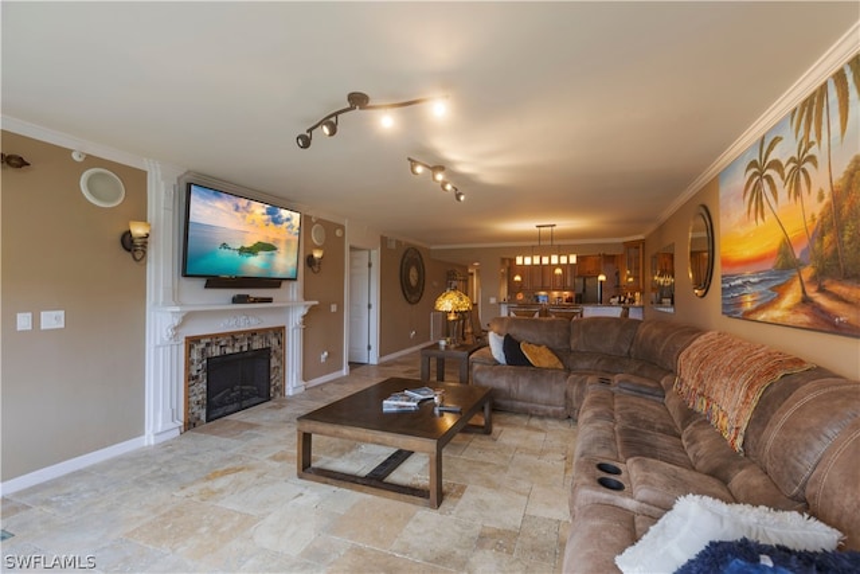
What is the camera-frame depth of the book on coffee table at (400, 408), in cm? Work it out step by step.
Edges: (381, 406), (418, 410)
Physical size parallel to the image plane ≈ 26.8 cm
Size in the image = √((418 − 381)² + (410 − 406)²) = 37 px
Focal length ≈ 380 px
Depth = focal length × physical size ÷ size in the image = 380 × 26.8 ÷ 37 = 275.2 cm
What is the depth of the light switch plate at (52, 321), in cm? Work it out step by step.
Edges: (39, 320), (65, 320)
Physical size parallel to the image plane ≈ 18.1 cm
Size in the image = 65 − 39 = 26 px
Depth = focal length × physical size ÷ size in the image = 380 × 18.1 ÷ 26 = 264.5 cm
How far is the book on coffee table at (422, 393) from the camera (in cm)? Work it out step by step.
Edges: (407, 395), (435, 391)
Physical size parallel to the image plane ≈ 22.9 cm
Size in the image = √((435 − 407)² + (395 − 391)²) = 28 px
Depth = focal length × physical size ÷ size in the image = 380 × 22.9 ÷ 28 = 310.8 cm
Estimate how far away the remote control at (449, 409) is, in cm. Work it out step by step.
Edges: (435, 409), (461, 409)
Physical size parallel to the image plane ≈ 19.4 cm
Size in the image = 461 − 435 = 26 px
Depth = focal length × physical size ÷ size in the image = 380 × 19.4 ÷ 26 = 283.5 cm
